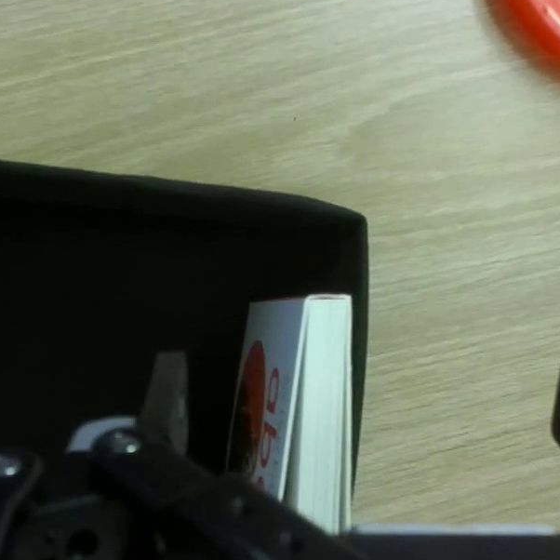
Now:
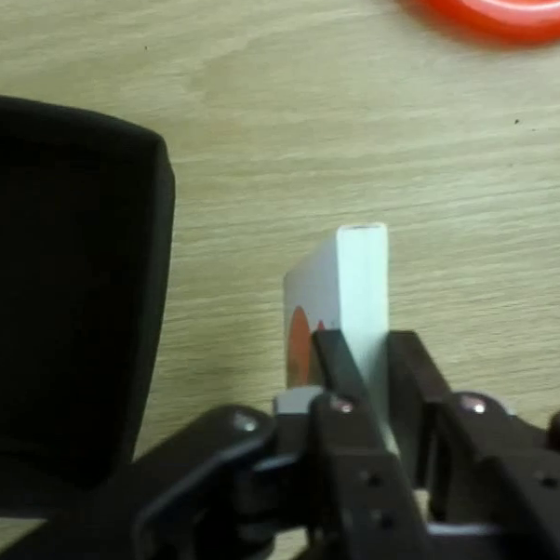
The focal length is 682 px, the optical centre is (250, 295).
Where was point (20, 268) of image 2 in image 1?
[192, 345]
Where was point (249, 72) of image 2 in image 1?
[394, 134]
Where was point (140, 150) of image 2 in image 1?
[344, 224]
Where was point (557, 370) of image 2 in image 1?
out of view
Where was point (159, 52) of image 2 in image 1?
[308, 122]
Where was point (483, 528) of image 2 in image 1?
on the gripper
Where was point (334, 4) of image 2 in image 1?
[466, 64]
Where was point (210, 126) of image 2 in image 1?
[362, 190]
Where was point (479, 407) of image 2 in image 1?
on the gripper
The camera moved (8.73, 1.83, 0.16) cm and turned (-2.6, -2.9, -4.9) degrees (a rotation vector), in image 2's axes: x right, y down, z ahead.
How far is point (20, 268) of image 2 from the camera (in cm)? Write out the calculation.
Match in image 1: (192, 345)
Lens distortion: small
With the camera's turn undone = (192, 345) rotated by (2.6, 2.9, 4.9) degrees = (224, 310)
Parallax in x = 224 - 20 = 204 px
Pixels from centre = 224 - 250 = -26 px
Depth = (focal length · move right - pixels from centre · move ahead) / parallax = (682 · 8.73 - (-26) · 0.16) / 204 = (5953.86 - (-4.16)) / 204 = 5958.02 / 204 = 29.2 cm
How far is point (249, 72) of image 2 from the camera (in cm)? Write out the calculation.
Match in image 1: (394, 134)
Lens distortion: small
With the camera's turn undone = (394, 134) rotated by (2.6, 2.9, 4.9) degrees = (447, 113)
Parallax in x = 447 - 249 = 198 px
Pixels from centre = 447 - 250 = 197 px
Depth = (focal length · move right - pixels from centre · move ahead) / parallax = (682 · 8.73 - 197 · 0.16) / 198 = (5953.86 - 31.52) / 198 = 5922.34 / 198 = 29.9 cm
